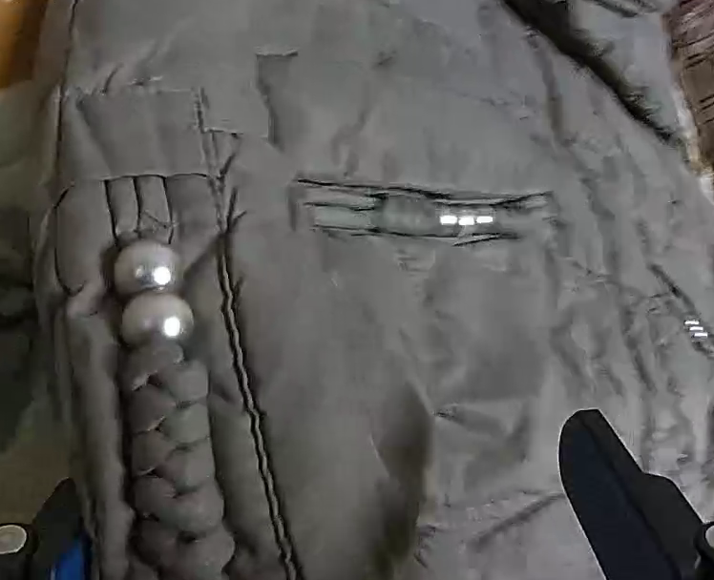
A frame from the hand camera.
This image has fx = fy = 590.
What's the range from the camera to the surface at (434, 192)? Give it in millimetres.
about 187 millimetres

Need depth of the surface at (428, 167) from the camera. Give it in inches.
about 7.3 inches

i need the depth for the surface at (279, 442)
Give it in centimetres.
about 10.3 centimetres

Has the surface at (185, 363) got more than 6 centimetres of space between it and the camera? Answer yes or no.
yes

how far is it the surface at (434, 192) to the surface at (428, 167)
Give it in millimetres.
about 8 millimetres

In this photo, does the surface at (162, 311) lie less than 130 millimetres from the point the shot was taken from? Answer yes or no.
yes

